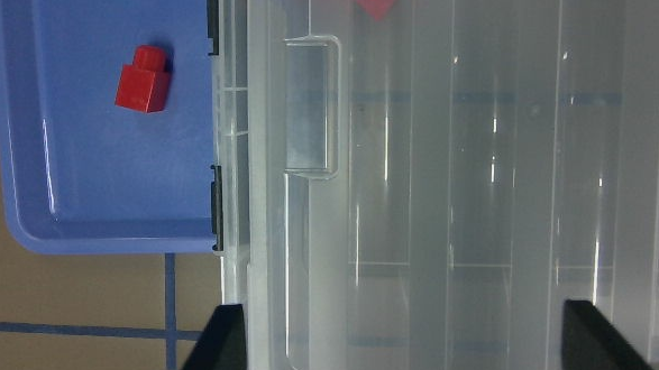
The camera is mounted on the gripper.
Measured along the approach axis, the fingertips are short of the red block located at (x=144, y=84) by 304 mm.
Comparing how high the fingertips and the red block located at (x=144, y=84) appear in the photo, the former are lower.
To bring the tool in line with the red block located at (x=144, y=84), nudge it left.
